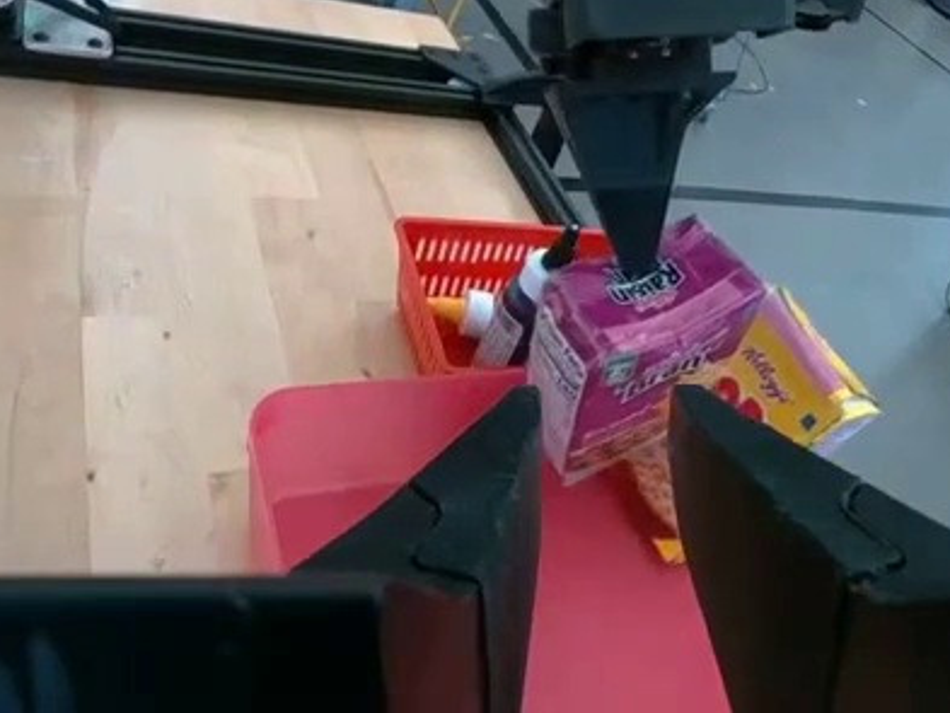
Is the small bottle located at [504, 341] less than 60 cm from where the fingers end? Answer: yes
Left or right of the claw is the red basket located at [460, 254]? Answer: left
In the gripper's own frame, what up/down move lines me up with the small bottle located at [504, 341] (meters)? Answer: 0.111 m down
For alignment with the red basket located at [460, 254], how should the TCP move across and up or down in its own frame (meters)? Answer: 0.049 m left; 0.090 m down
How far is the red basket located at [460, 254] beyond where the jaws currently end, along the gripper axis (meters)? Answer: 0.336 m
